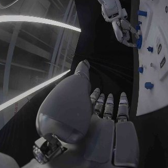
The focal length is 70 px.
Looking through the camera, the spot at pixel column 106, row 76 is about 3 feet away.
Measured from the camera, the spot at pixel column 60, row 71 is 8 feet away.
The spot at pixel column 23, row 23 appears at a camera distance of 4 feet.
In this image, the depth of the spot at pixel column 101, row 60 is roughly 4 feet.
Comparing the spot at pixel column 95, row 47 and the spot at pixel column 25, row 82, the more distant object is the spot at pixel column 25, row 82.
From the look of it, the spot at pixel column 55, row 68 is 7 feet from the camera.
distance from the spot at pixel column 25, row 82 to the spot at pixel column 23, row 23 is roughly 5 feet
